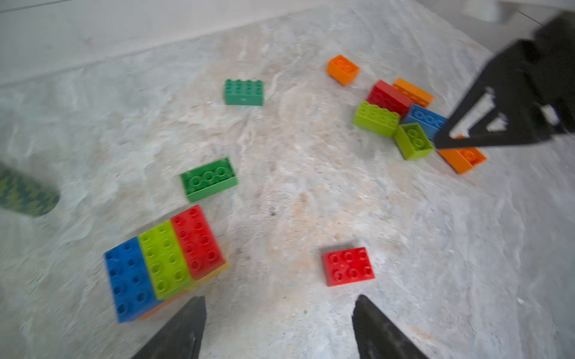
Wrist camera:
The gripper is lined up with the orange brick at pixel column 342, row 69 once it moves 0.109 meters right and 0.102 meters up.
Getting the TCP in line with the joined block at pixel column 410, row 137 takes 0.190 meters right and 0.017 meters up.
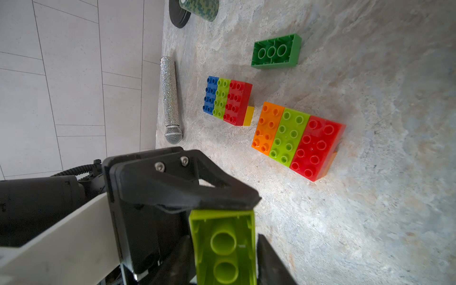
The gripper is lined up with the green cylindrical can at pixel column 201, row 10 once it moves 0.042 meters left and 0.181 meters up.
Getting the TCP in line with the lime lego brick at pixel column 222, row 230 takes 0.000 meters right and 0.015 meters up.
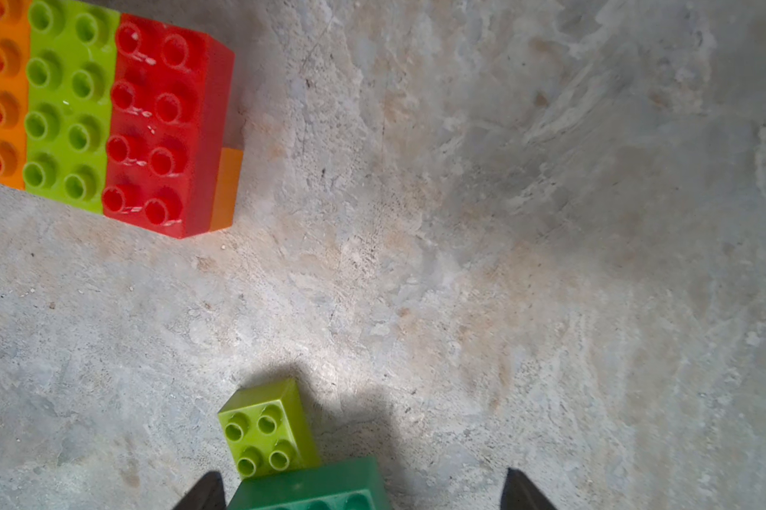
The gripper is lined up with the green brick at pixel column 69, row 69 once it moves 0.100 meters left and 0.082 meters up.
